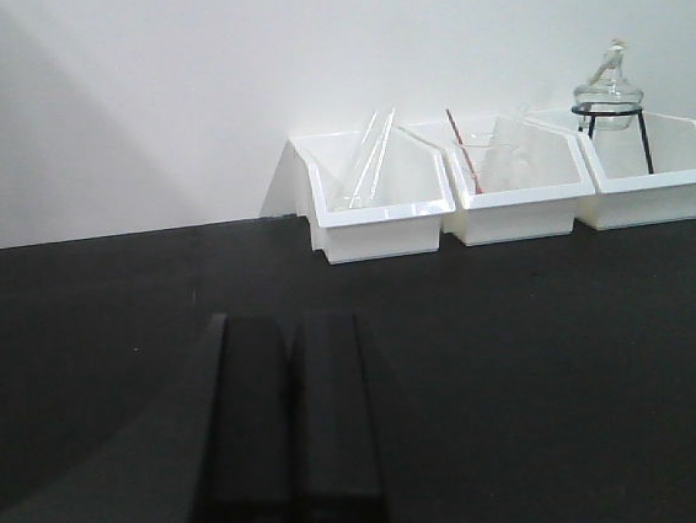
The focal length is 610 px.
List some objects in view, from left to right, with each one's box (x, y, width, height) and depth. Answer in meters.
1. white plastic bin: [290, 129, 165, 134], 0.748 m
2. white plastic bin: [408, 116, 186, 129], 0.748 m
3. clear plastic beaker: [454, 133, 64, 61], 0.873 m
4. white plastic bin: [530, 110, 166, 120], 0.705 m
5. black metal ring stand: [571, 102, 83, 72], 0.765 m

